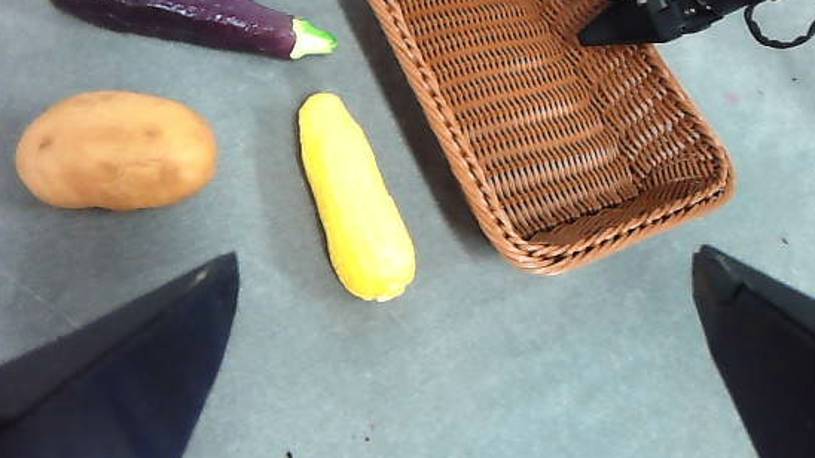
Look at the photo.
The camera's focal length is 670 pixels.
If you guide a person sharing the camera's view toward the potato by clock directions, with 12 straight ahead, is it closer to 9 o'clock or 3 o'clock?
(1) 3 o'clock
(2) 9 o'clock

2

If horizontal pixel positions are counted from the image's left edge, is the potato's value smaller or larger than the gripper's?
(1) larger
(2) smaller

2

